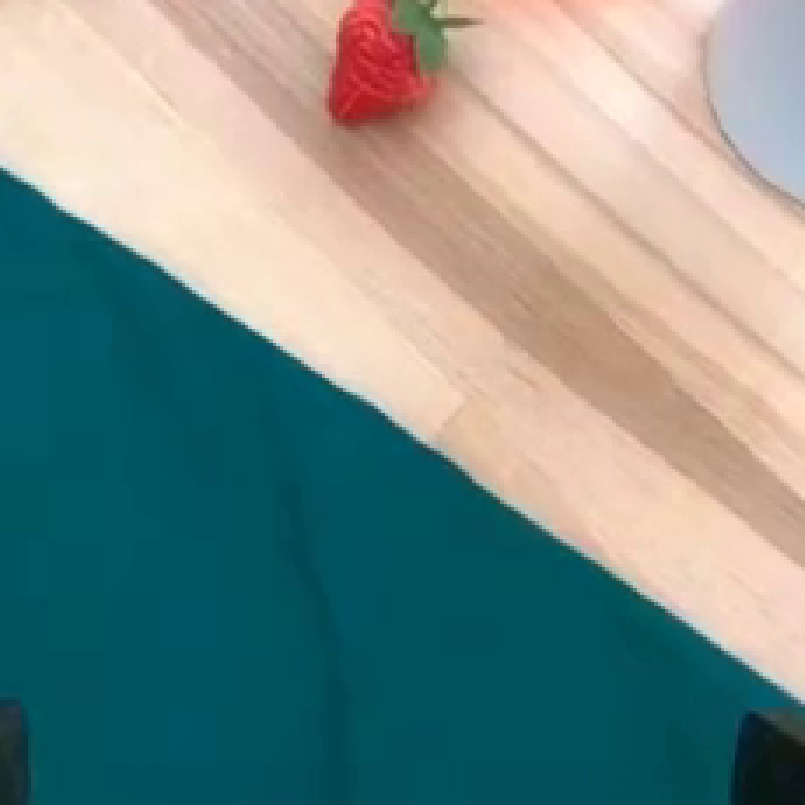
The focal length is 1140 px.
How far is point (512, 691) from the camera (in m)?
0.286
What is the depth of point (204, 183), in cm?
32.3
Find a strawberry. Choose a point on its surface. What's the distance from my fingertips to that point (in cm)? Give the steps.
Where the fingertips would meet: pixel (374, 756), depth ≈ 10.9 cm
Strawberry: pixel (393, 47), depth ≈ 30.3 cm
Ahead = object depth - fingertip depth = 30.3 - 10.9 = 19.4 cm
Right of the fingertips ≈ 2.4 cm
Down from the fingertips ≈ -15.6 cm
Total distance = √(ahead² + right² + down²) = √(19.4² + 2.4² + (-15.6)²) = 25.0 cm
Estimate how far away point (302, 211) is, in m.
0.322
